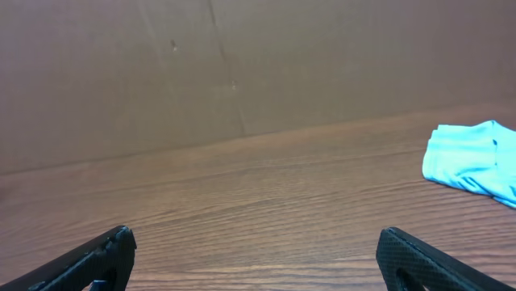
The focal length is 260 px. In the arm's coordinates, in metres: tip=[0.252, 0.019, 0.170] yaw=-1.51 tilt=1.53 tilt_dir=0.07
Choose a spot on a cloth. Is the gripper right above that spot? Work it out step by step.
Cloth: pixel (470, 156)
Where the gripper would land: below the image
Gap right in the image ≈ 0.287 m
Gap up in the image ≈ 0.272 m
Image right, in the arm's axes = (cos(yaw), sin(yaw)) = (cos(-1.51), sin(-1.51)) = (0.061, -0.998)
Image up, in the arm's axes = (-sin(yaw), cos(yaw)) = (0.998, 0.061)
Move = gap right · image right + gap up · image up = 0.287 · (0.061, -0.998) + 0.272 · (0.998, 0.061) = (0.289, -0.270) m
New position = tip + move = (0.252, 0.019) + (0.289, -0.270) = (0.541, -0.251) m
Length of the move = √(0.289² + (-0.270)²) = 0.396 m
Lined up (within 0.02 m)? 0.396 ≥ 0.02, so no
